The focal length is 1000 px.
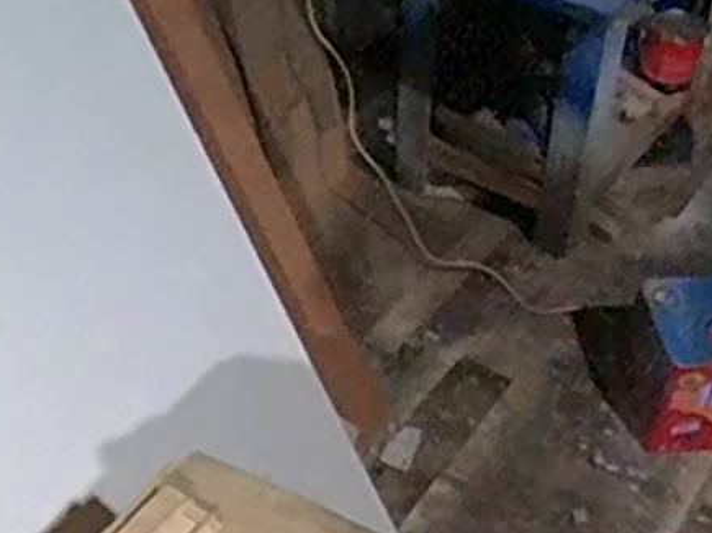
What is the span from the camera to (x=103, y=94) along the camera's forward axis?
1.399 metres

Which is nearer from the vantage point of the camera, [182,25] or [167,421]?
[167,421]

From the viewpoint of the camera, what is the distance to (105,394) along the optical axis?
1385mm

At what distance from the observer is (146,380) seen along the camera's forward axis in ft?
4.663

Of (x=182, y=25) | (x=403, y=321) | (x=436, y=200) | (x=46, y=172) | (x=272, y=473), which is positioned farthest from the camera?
(x=436, y=200)

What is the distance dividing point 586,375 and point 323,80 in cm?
100.8

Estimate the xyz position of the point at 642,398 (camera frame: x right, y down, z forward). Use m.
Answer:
(0.595, 0.273, 2.053)

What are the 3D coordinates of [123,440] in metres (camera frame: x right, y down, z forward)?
(-0.321, 0.241, 1.386)

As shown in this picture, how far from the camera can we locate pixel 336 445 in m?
1.587

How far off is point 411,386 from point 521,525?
377mm

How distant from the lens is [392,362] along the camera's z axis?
6.986 ft

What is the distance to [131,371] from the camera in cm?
141.1

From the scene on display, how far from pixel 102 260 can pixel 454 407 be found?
947 millimetres

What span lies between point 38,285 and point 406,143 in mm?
1501

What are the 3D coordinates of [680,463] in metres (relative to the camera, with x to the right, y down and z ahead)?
(0.640, 0.389, 1.945)

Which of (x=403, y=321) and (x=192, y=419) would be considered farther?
(x=403, y=321)

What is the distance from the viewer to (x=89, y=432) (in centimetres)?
135.7

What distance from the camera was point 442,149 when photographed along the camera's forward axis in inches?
104.32

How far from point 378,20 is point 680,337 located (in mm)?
1041

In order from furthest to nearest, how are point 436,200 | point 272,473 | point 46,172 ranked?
point 436,200
point 272,473
point 46,172

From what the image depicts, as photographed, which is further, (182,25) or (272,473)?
(182,25)

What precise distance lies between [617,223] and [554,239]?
0.168 m

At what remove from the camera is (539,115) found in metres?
2.371
